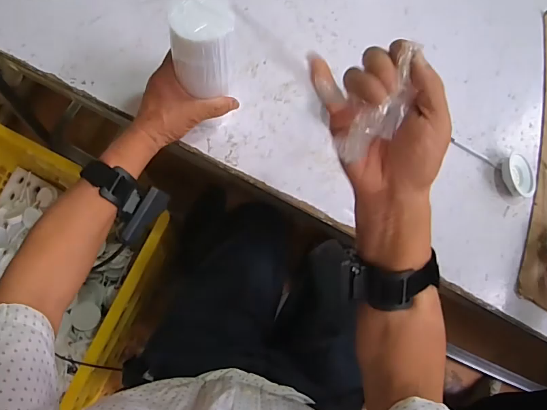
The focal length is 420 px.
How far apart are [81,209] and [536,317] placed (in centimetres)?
63.3

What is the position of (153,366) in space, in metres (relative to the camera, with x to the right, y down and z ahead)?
(-0.154, 0.222, 0.522)

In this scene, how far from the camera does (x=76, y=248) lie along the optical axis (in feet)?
1.172

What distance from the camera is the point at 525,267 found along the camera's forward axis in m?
0.548

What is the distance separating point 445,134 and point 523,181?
1.357 feet

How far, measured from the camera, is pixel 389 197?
0.294m

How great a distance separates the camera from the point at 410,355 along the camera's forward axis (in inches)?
13.12

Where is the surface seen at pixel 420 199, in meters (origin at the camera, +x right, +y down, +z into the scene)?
(0.109, -0.002, 0.295)

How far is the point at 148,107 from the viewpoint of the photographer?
1.394 feet

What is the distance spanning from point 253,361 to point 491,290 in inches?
13.64

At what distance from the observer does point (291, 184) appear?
20.21 inches

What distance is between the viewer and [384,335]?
33.8 cm

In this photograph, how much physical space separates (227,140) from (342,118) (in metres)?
0.243

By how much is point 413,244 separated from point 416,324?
73mm

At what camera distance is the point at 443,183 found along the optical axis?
558 mm

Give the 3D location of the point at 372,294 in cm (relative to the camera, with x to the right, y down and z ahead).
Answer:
(8.1, 7.3, 32.7)

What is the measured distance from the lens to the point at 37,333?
27.7 centimetres
